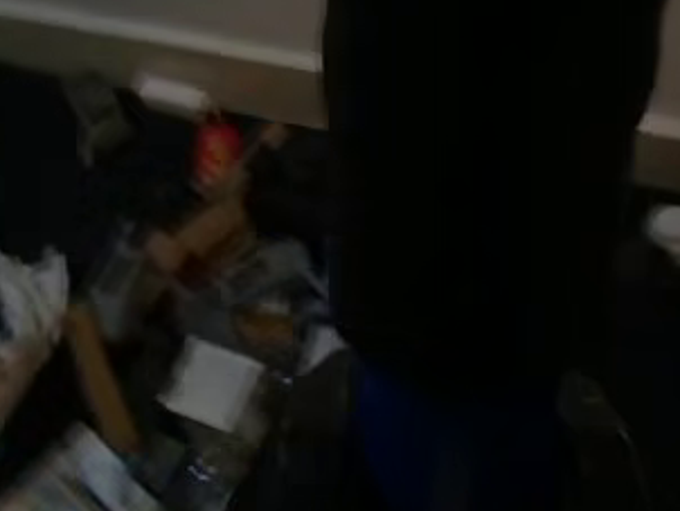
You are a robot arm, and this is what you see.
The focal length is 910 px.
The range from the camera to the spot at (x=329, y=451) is 0.075 m.
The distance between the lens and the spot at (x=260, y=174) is 0.816 m.
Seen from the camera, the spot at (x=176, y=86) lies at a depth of 0.889 m.
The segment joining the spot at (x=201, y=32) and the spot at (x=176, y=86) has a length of 0.073 m.
